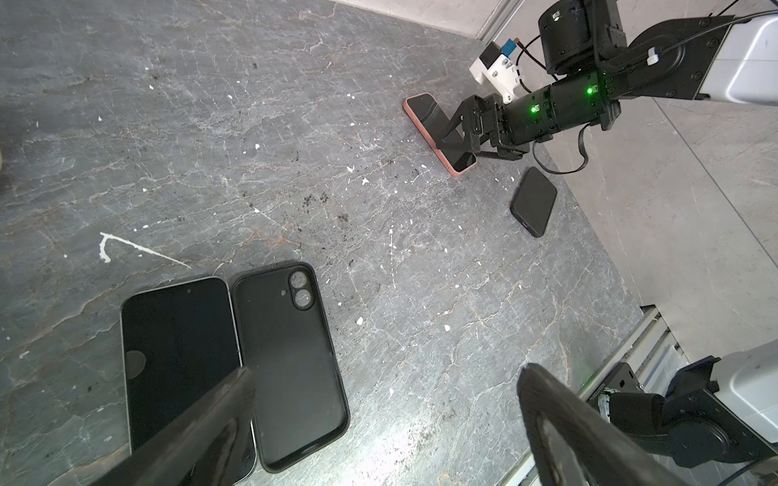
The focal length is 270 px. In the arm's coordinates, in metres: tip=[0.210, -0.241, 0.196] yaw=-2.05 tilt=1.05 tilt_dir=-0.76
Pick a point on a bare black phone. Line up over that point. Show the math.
Bare black phone: pixel (179, 339)
Going straight down, the gripper lands at: (299, 393)
Error right in the picture ≈ -0.098 m
Error up in the picture ≈ 0.035 m
Picture right, in the arm's axes = (cos(yaw), sin(yaw)) = (cos(-2.05), sin(-2.05)) = (-0.461, -0.887)
Picture up, in the arm's axes = (-sin(yaw), cos(yaw)) = (0.887, -0.461)
Move = error right × picture right + error up × picture up = -0.098 × (-0.461, -0.887) + 0.035 × (0.887, -0.461) = (0.076, 0.071) m
Goal = tip + move = (0.210, -0.241) + (0.076, 0.071) = (0.286, -0.170) m
Length of the move = √(0.076² + 0.071²) = 0.104 m
Already lined up (within 0.02 m)? 0.104 ≥ 0.02, so no
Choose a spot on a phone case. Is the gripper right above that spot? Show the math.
Phone case: pixel (414, 118)
Going straight down, the gripper lands at: (299, 393)
Error right in the picture ≈ 0.127 m
Error up in the picture ≈ 0.374 m
Picture right, in the arm's axes = (cos(yaw), sin(yaw)) = (cos(-2.05), sin(-2.05)) = (-0.461, -0.887)
Picture up, in the arm's axes = (-sin(yaw), cos(yaw)) = (0.887, -0.461)
Move = error right × picture right + error up × picture up = 0.127 × (-0.461, -0.887) + 0.374 × (0.887, -0.461) = (0.273, -0.285) m
Goal = tip + move = (0.210, -0.241) + (0.273, -0.285) = (0.483, -0.526) m
Length of the move = √(0.273² + (-0.285)²) = 0.395 m
Lined up (within 0.02 m)? 0.395 ≥ 0.02, so no
